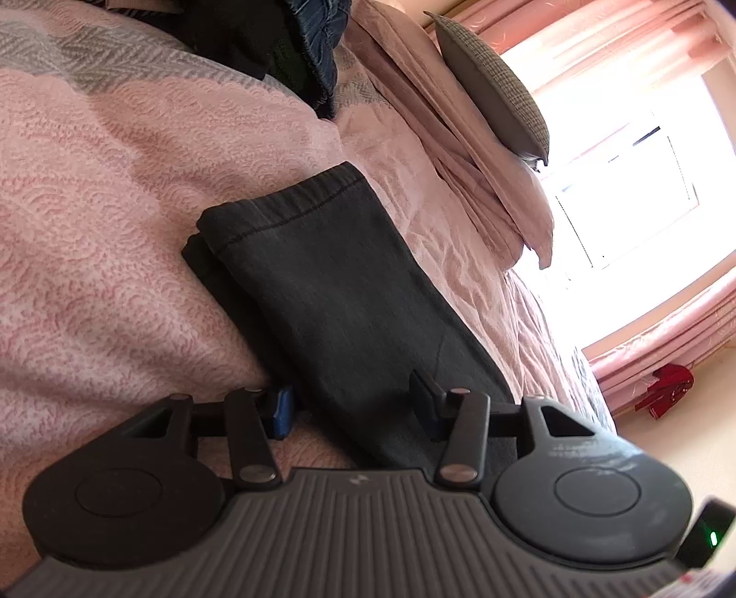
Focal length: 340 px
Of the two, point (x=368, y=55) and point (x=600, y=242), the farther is point (x=600, y=242).
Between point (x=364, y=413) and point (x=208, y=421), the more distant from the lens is point (x=364, y=413).
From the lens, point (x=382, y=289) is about 183 mm away.
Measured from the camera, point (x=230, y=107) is 171 mm away.
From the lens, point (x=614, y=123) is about 1433 mm away.
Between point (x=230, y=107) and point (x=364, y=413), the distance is 184 mm.
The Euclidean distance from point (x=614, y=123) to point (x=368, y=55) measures 1789 mm.
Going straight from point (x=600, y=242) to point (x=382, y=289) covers 2788 mm.
